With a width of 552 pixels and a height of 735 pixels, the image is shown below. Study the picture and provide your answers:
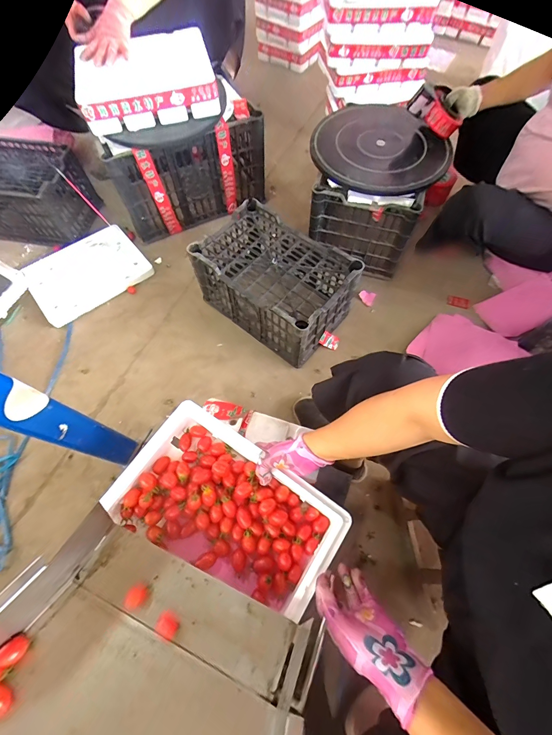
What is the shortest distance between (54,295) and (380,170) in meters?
1.021

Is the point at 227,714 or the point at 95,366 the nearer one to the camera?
the point at 227,714

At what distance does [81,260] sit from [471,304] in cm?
127.7

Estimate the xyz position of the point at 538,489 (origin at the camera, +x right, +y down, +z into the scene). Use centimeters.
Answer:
(19.7, 9.2, 24.1)

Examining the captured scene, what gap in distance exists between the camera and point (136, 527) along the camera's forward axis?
0.528m

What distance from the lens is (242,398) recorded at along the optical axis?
90.4cm

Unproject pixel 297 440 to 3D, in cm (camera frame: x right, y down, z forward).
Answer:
(3.4, 11.3, 49.5)

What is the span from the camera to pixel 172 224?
1.078m

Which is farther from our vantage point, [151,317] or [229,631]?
[151,317]

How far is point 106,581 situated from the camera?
0.432 meters

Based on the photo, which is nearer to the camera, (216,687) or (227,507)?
(216,687)

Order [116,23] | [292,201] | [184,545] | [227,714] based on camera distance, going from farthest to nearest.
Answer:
[292,201] > [116,23] > [184,545] > [227,714]

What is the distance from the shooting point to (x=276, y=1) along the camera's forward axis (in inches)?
49.25

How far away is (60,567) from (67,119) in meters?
1.408

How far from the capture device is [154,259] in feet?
3.489

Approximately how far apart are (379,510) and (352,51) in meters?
1.362

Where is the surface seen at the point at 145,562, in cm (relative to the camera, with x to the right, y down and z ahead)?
(-18.3, 27.4, 45.1)

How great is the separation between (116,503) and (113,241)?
89.6cm

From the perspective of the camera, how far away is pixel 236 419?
65.9 cm

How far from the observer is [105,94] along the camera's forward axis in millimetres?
767

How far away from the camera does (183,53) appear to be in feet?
2.718

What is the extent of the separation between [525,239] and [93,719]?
1.171 metres

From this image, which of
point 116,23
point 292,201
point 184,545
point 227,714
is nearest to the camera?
point 227,714
